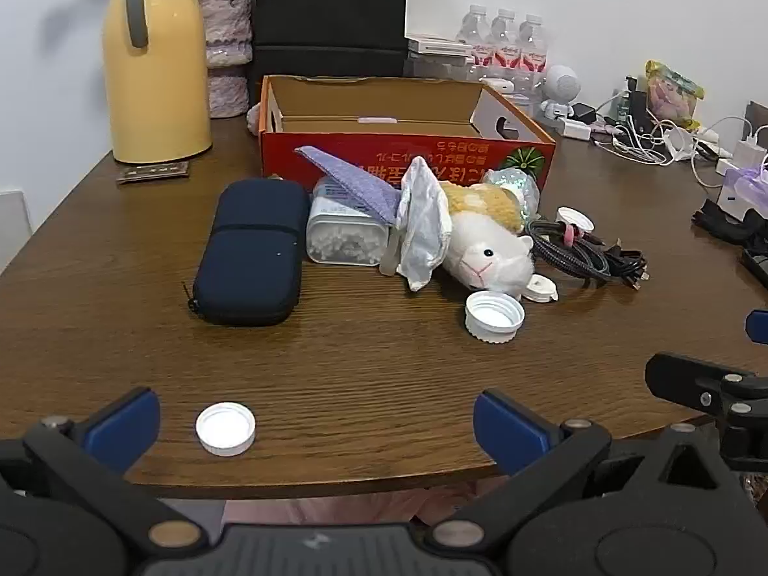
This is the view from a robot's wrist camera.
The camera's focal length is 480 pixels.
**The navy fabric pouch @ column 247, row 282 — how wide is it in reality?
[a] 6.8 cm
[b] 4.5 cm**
[a]

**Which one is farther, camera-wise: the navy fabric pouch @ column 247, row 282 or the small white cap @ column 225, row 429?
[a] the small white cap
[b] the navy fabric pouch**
[b]

